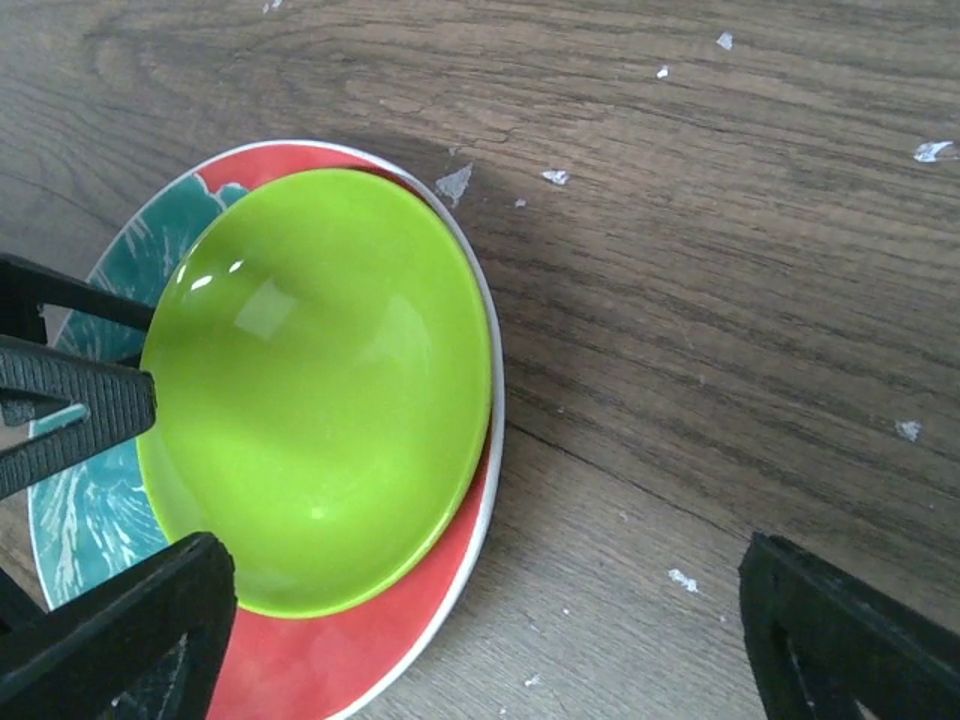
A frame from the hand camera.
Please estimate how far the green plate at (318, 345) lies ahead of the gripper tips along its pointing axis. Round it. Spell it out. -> Thirteen centimetres
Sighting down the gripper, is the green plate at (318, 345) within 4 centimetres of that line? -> No
